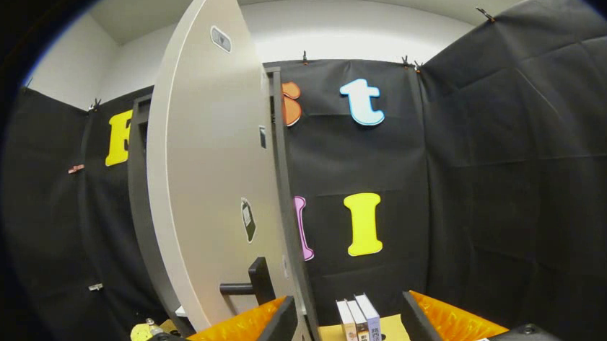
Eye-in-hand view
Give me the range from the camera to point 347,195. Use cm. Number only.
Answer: 93.8
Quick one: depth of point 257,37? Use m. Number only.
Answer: 1.054
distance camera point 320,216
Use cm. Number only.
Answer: 93.2
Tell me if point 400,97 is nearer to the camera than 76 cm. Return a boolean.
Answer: false
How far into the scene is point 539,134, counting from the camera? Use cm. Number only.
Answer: 39.5
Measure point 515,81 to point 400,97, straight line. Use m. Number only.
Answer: 0.574
